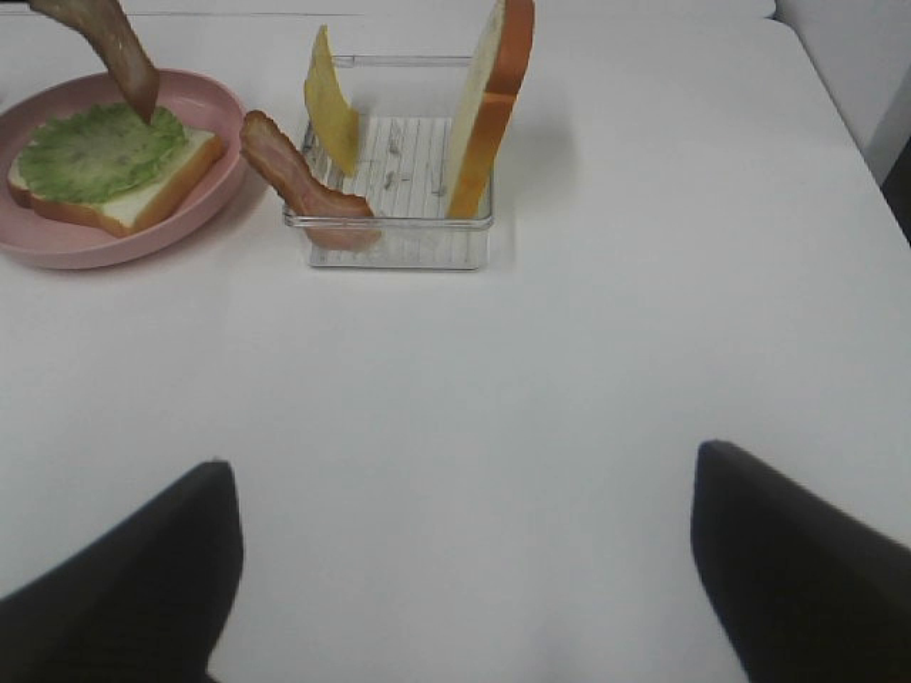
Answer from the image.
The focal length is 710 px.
The TCP, moving up or down in the tool frame to center on the bacon @ (x=108, y=29), needs to go 3 inches up.
The gripper's remaining advance to be level with the bacon @ (x=108, y=29) is 15 inches.
To be in line with the bacon @ (x=108, y=29), the fingertips should slide 8 inches left.
